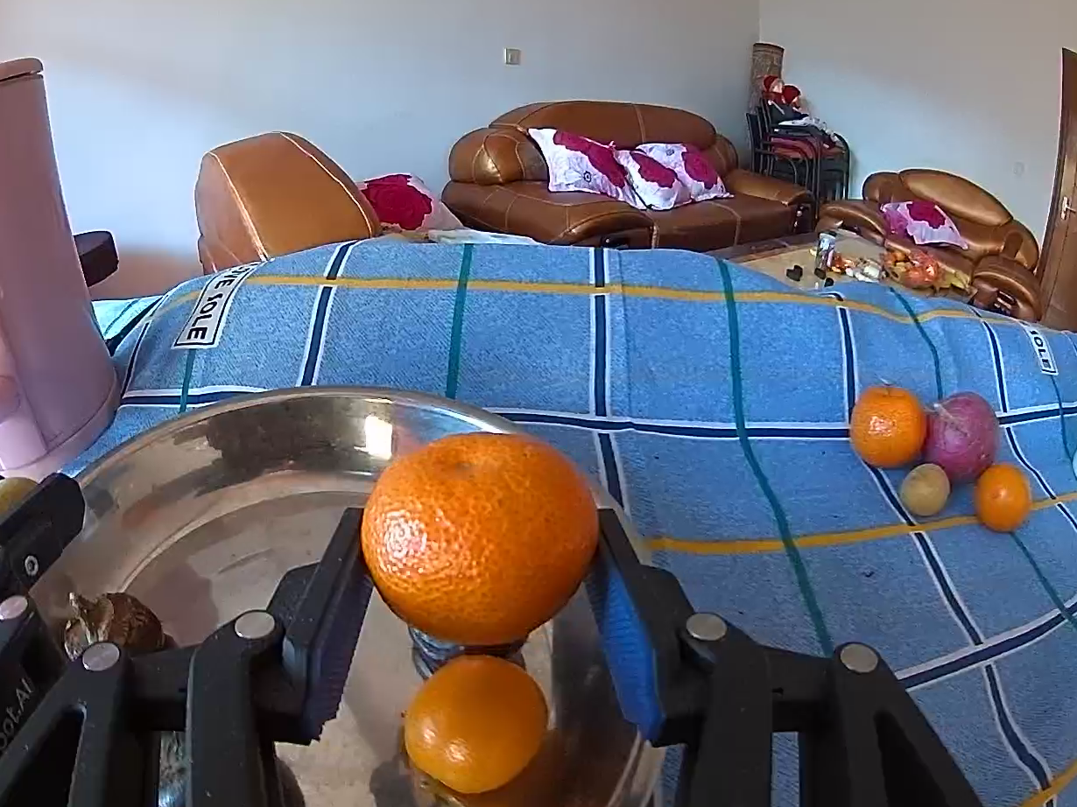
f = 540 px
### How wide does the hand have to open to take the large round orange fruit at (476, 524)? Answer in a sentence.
To fit around the large round orange fruit at (476, 524), the fingers should spread 4.5 cm.

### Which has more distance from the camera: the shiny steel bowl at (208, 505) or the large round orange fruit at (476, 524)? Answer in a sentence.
Between the large round orange fruit at (476, 524) and the shiny steel bowl at (208, 505), the more distant from the lens is the shiny steel bowl.

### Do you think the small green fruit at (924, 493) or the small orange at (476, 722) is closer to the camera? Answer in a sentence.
In the depth comparison of the small green fruit at (924, 493) and the small orange at (476, 722), the closer one is the small orange.

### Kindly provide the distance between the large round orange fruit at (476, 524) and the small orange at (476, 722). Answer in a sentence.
Taking depth into account, the large round orange fruit at (476, 524) and the small orange at (476, 722) are 6.7 cm apart.

